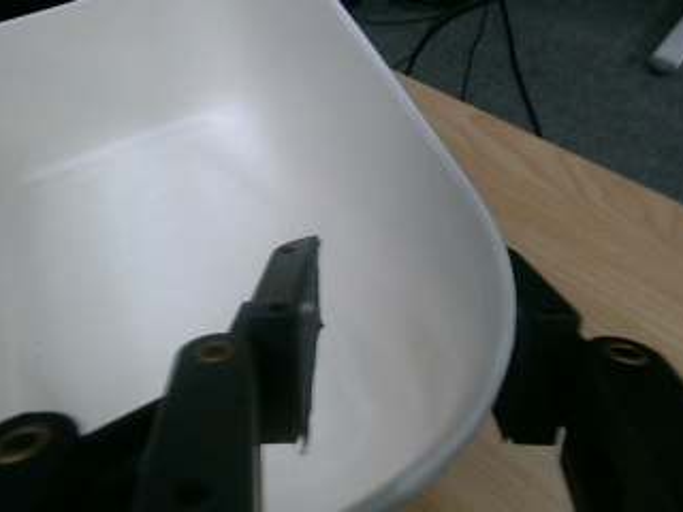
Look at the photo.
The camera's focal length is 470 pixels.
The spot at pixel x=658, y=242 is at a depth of 0.238m.
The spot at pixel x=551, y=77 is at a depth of 1.171m.
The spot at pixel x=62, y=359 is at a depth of 0.221m.
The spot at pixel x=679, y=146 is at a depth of 1.039m.
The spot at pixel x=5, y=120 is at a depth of 0.243m.
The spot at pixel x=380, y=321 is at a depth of 0.202m.
